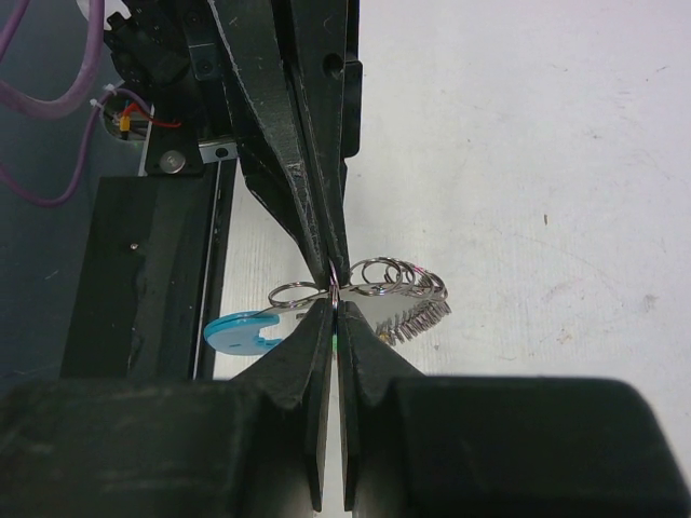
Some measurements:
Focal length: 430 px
Which is the more distant of the spot at (105, 16) and the spot at (191, 15)?
Answer:
spot at (105, 16)
Tell me if the spot at (312, 318) is farther away than the spot at (404, 37).
Answer:
no
How far off is the spot at (365, 18) from whoever took this picture (metres)? Number only.
Answer:
0.554
Guess how far the spot at (283, 243) is from the lens. Measure in metres. Number only.
Answer:
0.463
Looking at this photo, what's the depth of the spot at (245, 209) (metres)? Number only.
Answer:
0.477
